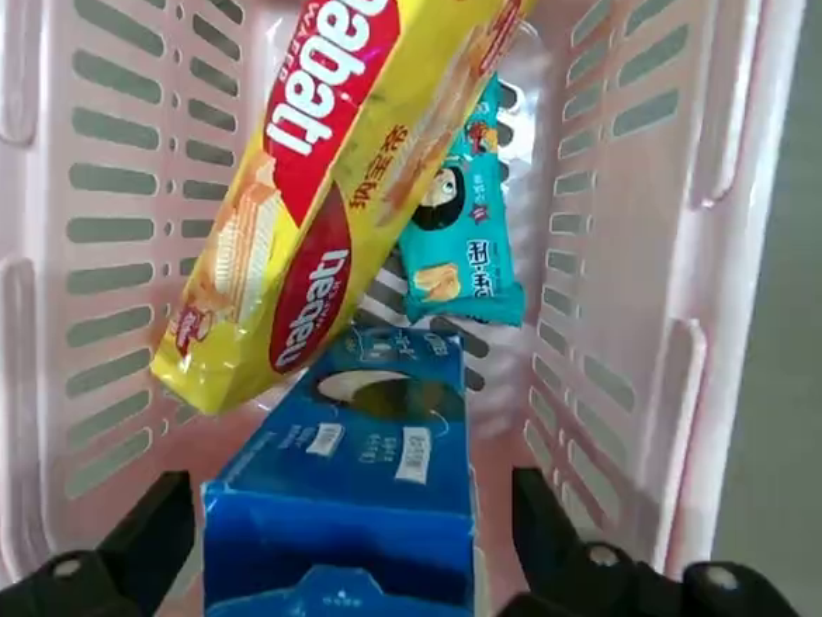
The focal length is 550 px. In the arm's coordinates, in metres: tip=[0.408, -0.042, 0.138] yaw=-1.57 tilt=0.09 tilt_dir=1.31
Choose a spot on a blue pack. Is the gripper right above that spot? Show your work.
Blue pack: pixel (344, 505)
Going straight down, the gripper lands at: (356, 472)
Gap right in the picture ≈ 0.004 m
Gap up in the picture ≈ 0.012 m (as if seen from straight overhead; perspective puts the point's pixel below the landing spot)
Picture right, in the arm's axes = (cos(yaw), sin(yaw)) = (cos(-1.57), sin(-1.57)) = (0.001, -1.000)
Picture up, in the arm's axes = (-sin(yaw), cos(yaw)) = (1.000, 0.001)
Move = gap right × picture right + gap up × picture up = 0.004 × (0.001, -1.000) + 0.012 × (1.000, 0.001) = (0.012, -0.004) m
Target = tip + move = (0.408, -0.042) + (0.012, -0.004) = (0.420, -0.046) m
Distance to move = √(0.012² + (-0.004)²) = 0.013 m
Lined up (within 0.02 m)? 0.013 < 0.02, so yes
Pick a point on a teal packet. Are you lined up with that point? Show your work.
Teal packet: pixel (460, 231)
Going straight down, the gripper lands at: (356, 472)
Gap right in the picture ≈ 0.033 m
Gap up in the picture ≈ 0.069 m
Picture right, in the arm's axes = (cos(yaw), sin(yaw)) = (cos(-1.57), sin(-1.57)) = (0.001, -1.000)
Picture up, in the arm's axes = (-sin(yaw), cos(yaw)) = (1.000, 0.001)
Move = gap right × picture right + gap up × picture up = 0.033 × (0.001, -1.000) + 0.069 × (1.000, 0.001) = (0.069, -0.033) m
Target = tip + move = (0.408, -0.042) + (0.069, -0.033) = (0.477, -0.075) m
Distance to move = √(0.069² + (-0.033)²) = 0.076 m
Lined up (within 0.02 m)? 0.076 ≥ 0.02, so no
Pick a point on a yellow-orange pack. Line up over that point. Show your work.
Yellow-orange pack: pixel (344, 152)
Going straight down, the gripper lands at: (356, 472)
Gap right in the picture ≈ -0.006 m
Gap up in the picture ≈ 0.094 m
Picture right, in the arm's axes = (cos(yaw), sin(yaw)) = (cos(-1.57), sin(-1.57)) = (0.001, -1.000)
Picture up, in the arm's axes = (-sin(yaw), cos(yaw)) = (1.000, 0.001)
Move = gap right × picture right + gap up × picture up = -0.006 × (0.001, -1.000) + 0.094 × (1.000, 0.001) = (0.094, 0.006) m
Target = tip + move = (0.408, -0.042) + (0.094, 0.006) = (0.502, -0.036) m
Distance to move = √(0.094² + 0.006²) = 0.094 m
Lined up before the move (within 0.02 m)? 0.094 ≥ 0.02, so no
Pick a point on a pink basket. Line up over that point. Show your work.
Pink basket: pixel (34, 152)
Going straight down, the gripper lands at: (356, 472)
Gap right in the picture ≈ -0.089 m
Gap up in the picture ≈ 0.092 m
Picture right, in the arm's axes = (cos(yaw), sin(yaw)) = (cos(-1.57), sin(-1.57)) = (0.001, -1.000)
Picture up, in the arm's axes = (-sin(yaw), cos(yaw)) = (1.000, 0.001)
Move = gap right × picture right + gap up × picture up = -0.089 × (0.001, -1.000) + 0.092 × (1.000, 0.001) = (0.092, 0.089) m
Target = tip + move = (0.408, -0.042) + (0.092, 0.089) = (0.500, 0.047) m
Distance to move = √(0.092² + 0.089²) = 0.128 m
Lined up before the move (within 0.02 m)? 0.128 ≥ 0.02, so no
